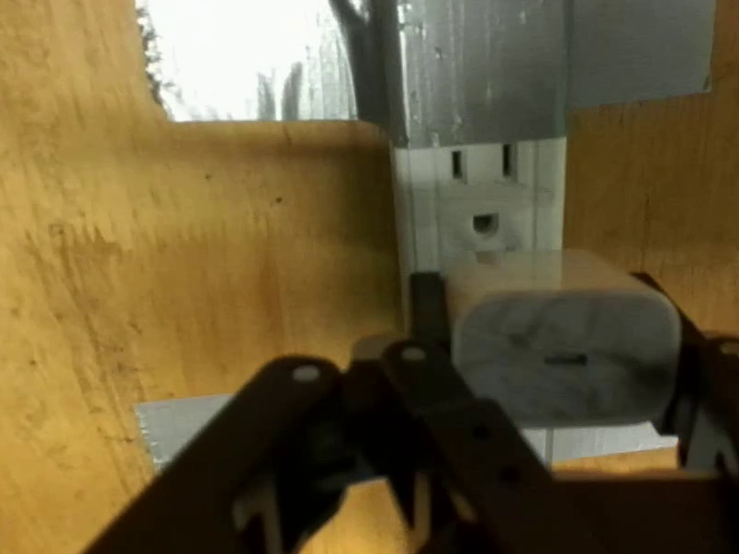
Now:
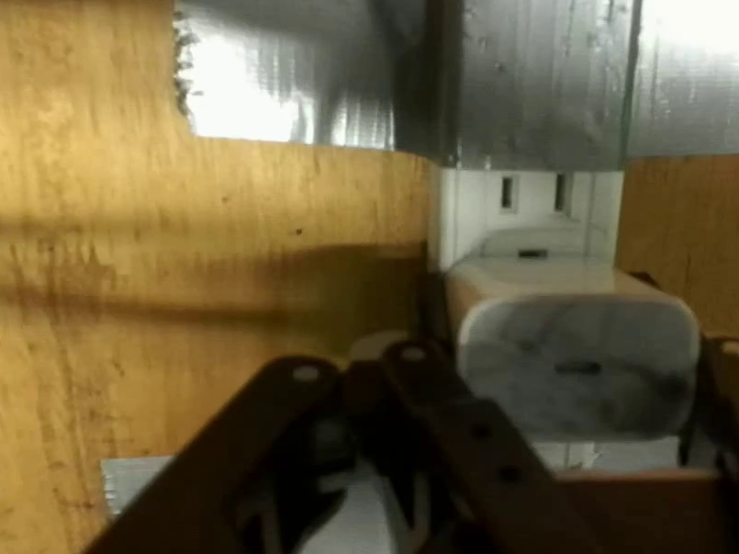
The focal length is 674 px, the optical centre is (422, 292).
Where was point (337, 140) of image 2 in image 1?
[303, 115]
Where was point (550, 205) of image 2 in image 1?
[498, 172]
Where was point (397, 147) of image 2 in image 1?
[360, 117]
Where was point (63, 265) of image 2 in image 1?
[74, 245]
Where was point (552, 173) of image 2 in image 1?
[497, 144]
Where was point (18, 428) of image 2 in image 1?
[60, 382]
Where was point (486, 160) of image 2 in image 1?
[434, 138]
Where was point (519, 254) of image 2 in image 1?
[473, 219]
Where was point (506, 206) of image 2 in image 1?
[457, 176]
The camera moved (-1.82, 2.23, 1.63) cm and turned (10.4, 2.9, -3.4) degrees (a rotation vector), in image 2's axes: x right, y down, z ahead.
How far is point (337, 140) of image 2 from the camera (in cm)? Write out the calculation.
Match in image 1: (303, 115)
Lens distortion: small
Corrected for the turn = (303, 115) rotated by (-10.4, -2.9, 3.4) degrees = (279, 233)
Shift in y = 233 − 140 = 93 px
Pixels from centre = 233 − 292 = -59 px
Depth = (focal length × move down − pixels from centre × move ahead) / shift = (674 × 2.23 − (-59) × 1.63) / 93 = (1503.02 − (-96.17)) / 93 = 1599.19 / 93 = 17.2 cm
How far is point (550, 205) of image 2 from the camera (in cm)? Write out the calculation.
Match in image 1: (498, 172)
Lens distortion: small
Corrected for the turn = (498, 172) rotated by (-10.4, -2.9, 3.4) degrees = (466, 299)
Shift in y = 299 − 205 = 94 px
Pixels from centre = 299 − 292 = 7 px
Depth = (focal length × move down − pixels from centre × move ahead) / shift = (674 × 2.23 − 7 × 1.63) / 94 = (1503.02 − 11.41) / 94 = 1491.61 / 94 = 15.9 cm
